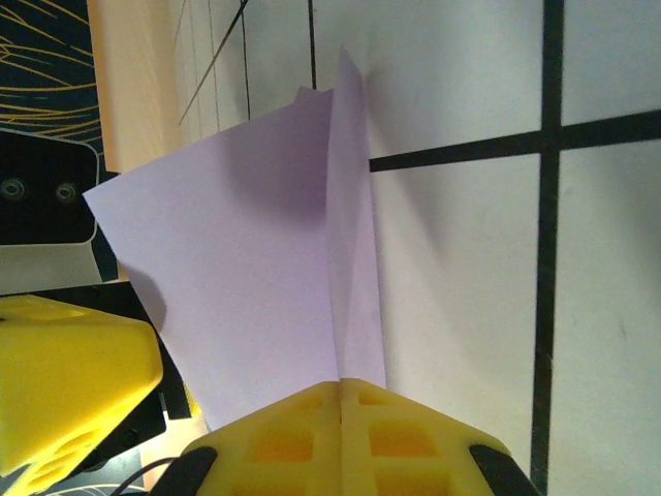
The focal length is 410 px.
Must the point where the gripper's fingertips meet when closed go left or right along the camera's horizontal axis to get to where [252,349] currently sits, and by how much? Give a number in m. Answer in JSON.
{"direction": "left", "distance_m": 0.026}

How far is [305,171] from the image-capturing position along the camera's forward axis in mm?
121

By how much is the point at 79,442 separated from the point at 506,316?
106 mm

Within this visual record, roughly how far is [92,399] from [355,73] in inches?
4.35

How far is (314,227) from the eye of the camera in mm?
124

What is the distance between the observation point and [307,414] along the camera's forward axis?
74 mm

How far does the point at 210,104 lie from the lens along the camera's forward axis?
0.36 metres

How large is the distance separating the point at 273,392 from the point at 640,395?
99 mm

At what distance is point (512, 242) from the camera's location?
0.08 meters

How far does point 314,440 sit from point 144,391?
53mm

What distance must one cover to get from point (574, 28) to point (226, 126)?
276 mm

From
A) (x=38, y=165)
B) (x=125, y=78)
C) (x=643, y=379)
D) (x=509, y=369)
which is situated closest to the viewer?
(x=643, y=379)

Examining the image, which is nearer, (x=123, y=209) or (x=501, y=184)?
(x=501, y=184)

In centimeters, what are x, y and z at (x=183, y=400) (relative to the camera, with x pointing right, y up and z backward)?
(-6.1, -6.1, -16.7)

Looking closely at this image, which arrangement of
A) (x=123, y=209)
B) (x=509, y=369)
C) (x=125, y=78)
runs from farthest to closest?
1. (x=125, y=78)
2. (x=123, y=209)
3. (x=509, y=369)

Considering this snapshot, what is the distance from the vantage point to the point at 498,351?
8.5 cm

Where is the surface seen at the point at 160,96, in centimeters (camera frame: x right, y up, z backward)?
(-27.2, 25.0, -65.0)

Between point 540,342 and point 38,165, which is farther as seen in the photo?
point 38,165

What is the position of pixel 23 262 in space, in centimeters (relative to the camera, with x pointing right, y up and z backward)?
(-11.6, -0.4, -15.3)

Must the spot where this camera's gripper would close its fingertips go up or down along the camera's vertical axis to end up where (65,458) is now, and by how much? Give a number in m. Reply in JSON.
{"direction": "down", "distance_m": 0.019}

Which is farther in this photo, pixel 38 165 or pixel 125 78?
pixel 125 78

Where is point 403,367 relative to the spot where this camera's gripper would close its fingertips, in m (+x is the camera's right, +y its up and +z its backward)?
(0.019, 0.001, -0.026)

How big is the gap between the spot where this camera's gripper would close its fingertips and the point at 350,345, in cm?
2.9

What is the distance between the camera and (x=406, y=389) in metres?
0.12

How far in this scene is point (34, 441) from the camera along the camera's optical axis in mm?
88

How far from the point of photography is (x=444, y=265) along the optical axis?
0.321 ft

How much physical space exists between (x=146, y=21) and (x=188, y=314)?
675 millimetres
